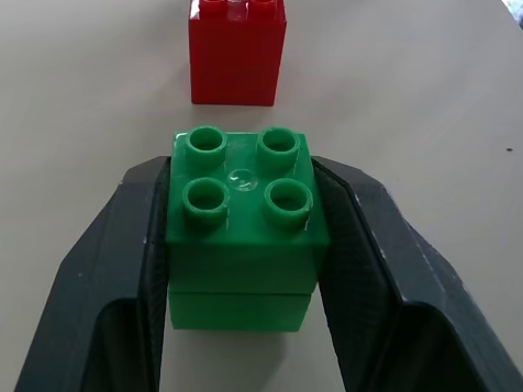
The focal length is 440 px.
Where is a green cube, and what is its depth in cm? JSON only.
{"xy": [238, 208], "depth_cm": 8.1}
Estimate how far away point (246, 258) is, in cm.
8.0
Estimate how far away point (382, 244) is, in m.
0.066
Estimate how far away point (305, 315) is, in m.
0.106
